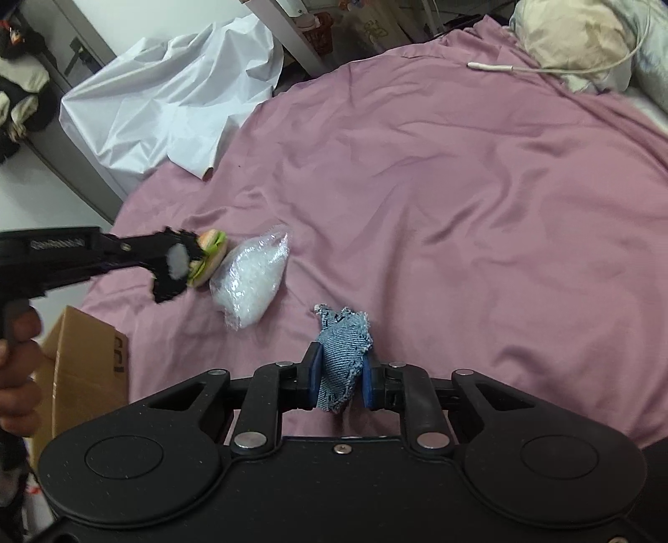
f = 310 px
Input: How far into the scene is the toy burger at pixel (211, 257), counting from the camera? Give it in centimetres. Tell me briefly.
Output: Maybe 26.7 centimetres.
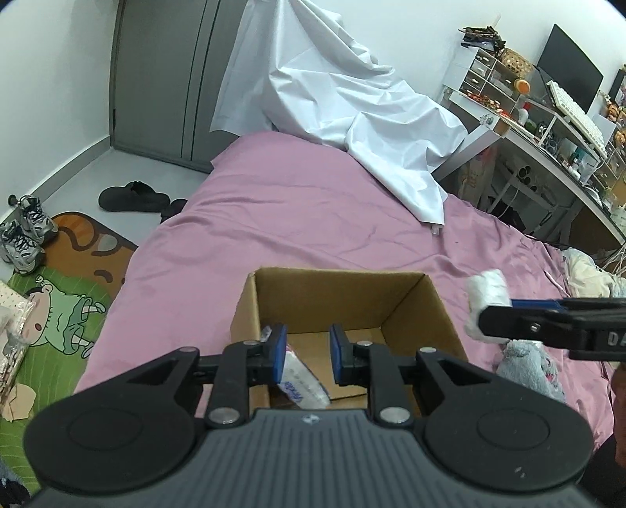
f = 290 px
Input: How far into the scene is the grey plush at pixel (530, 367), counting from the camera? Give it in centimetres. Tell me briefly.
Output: Maybe 24.6 centimetres.
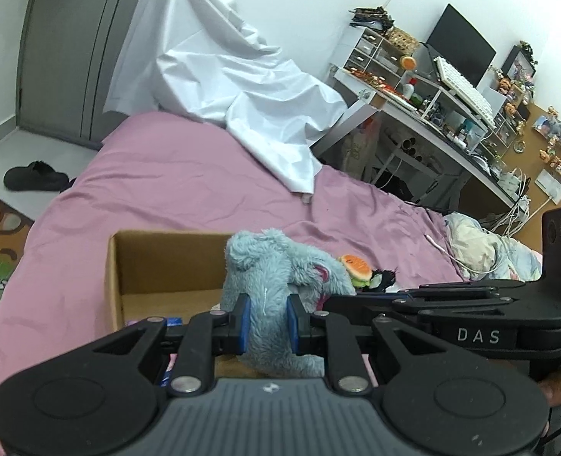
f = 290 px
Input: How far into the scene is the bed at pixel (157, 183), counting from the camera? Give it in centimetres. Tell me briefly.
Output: Maybe 40.8 centimetres.
